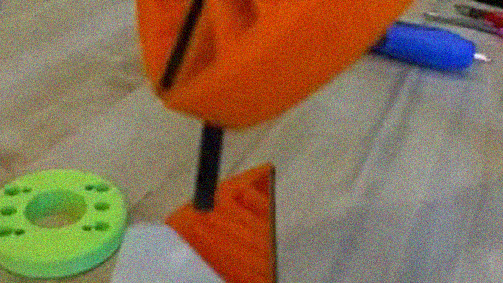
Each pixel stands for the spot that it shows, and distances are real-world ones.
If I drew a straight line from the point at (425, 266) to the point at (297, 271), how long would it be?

About 9.4cm

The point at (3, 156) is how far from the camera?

About 44.0cm

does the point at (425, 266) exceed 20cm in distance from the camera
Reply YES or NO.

YES

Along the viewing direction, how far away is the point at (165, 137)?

About 48.4cm

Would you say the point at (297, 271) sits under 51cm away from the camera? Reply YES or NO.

YES

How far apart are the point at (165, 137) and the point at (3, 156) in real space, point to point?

About 12.6cm

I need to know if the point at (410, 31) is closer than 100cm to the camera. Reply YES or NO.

YES

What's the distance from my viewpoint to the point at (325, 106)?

About 56.1cm

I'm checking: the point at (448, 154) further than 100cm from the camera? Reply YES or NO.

NO

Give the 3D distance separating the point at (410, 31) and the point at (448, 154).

About 18.8cm

